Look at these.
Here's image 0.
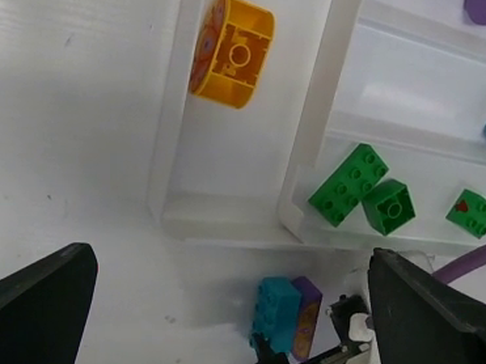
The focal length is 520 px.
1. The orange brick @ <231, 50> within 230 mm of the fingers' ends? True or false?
True
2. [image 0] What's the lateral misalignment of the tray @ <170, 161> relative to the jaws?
Left: 43 mm
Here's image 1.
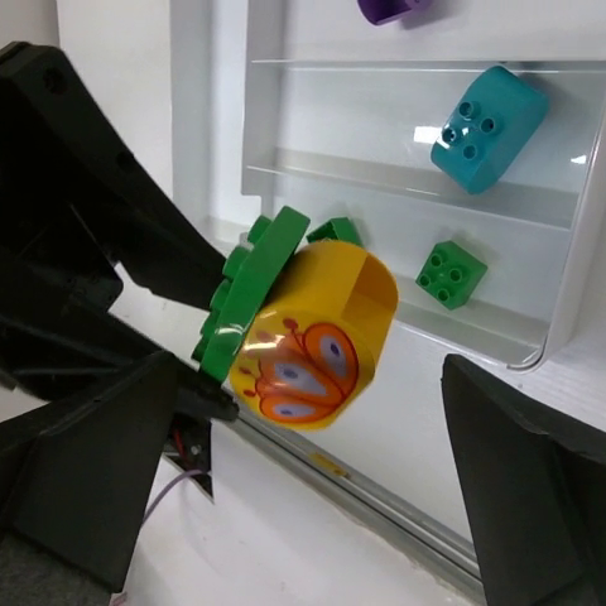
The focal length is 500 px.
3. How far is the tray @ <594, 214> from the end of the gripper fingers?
191 mm
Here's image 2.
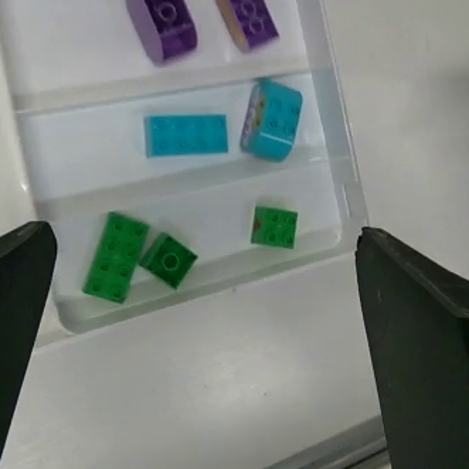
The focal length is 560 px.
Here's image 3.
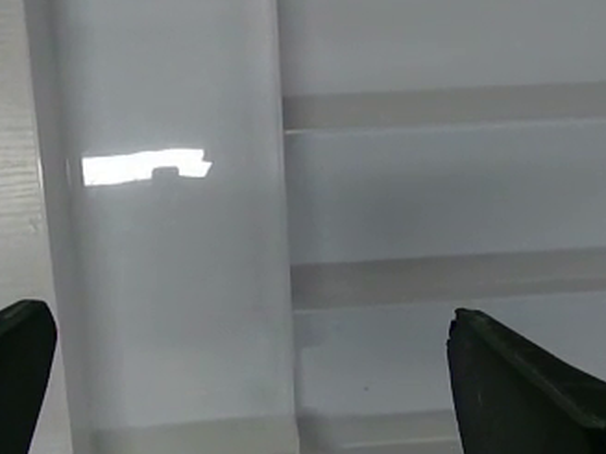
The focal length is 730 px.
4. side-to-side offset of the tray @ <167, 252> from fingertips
Left: 47 mm
